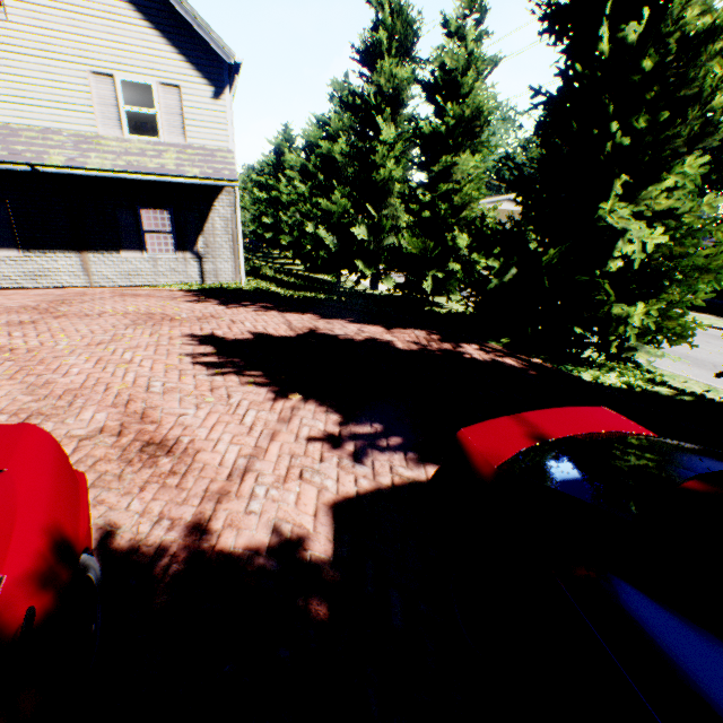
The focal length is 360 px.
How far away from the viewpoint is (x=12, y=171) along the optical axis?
9453 millimetres

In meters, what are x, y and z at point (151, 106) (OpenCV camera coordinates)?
(-9.15, -11.12, 15.78)

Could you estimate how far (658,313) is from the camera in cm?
654

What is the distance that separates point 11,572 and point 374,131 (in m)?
18.3

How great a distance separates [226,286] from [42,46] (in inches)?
301

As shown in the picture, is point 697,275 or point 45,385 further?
point 697,275

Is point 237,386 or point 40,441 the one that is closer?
point 40,441

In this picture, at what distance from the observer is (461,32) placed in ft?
34.2

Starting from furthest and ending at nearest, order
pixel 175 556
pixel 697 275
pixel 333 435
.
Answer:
pixel 697 275, pixel 333 435, pixel 175 556

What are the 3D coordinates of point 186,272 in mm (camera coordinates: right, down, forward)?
(-6250, -3176, 12945)

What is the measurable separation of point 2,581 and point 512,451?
2.69m

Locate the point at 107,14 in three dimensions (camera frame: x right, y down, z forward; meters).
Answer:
(-7.04, -9.64, 10.03)

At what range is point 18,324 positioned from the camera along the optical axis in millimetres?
7406

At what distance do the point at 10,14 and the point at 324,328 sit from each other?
11860 millimetres

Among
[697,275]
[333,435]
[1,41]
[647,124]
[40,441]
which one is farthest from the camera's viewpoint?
[1,41]

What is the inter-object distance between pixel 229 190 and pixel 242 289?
3750mm

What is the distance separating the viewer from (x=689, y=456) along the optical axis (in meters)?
2.15

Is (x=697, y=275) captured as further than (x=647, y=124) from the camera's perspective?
Yes

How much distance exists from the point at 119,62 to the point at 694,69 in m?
13.8

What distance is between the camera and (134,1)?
1014 centimetres

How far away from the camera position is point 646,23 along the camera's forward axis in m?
6.27

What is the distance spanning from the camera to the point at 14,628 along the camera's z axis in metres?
1.37

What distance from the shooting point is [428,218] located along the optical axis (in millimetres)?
11820
